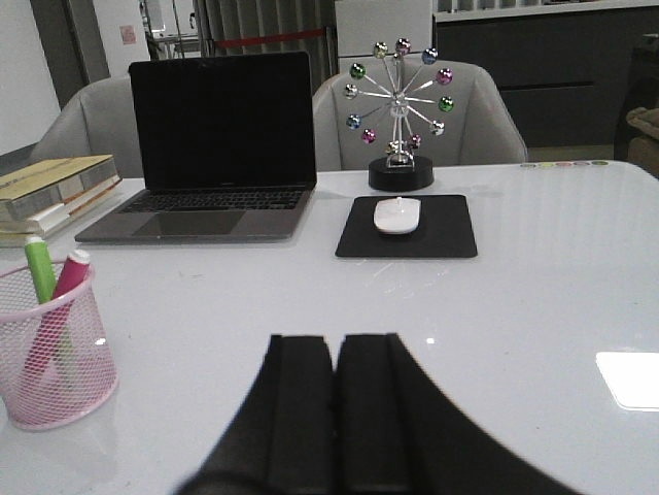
Q1. Which is closer: pixel (359, 448), pixel (189, 127)? Return JSON.
A1. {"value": "pixel (359, 448)"}

Q2. Let me know the depth of pixel (164, 364). I need it in millimetres. Roughly is fine. Return JSON.
A2. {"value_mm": 436}

Q3. How far from the camera would you say pixel (582, 380) is? I need it in millimetres. Roughly is fine. Return JSON.
A3. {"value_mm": 377}

Q4. How much further from the camera does pixel (104, 258) appear to be than pixel (639, 405)? I need it in millimetres. Roughly is fine. Return JSON.
A4. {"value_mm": 296}

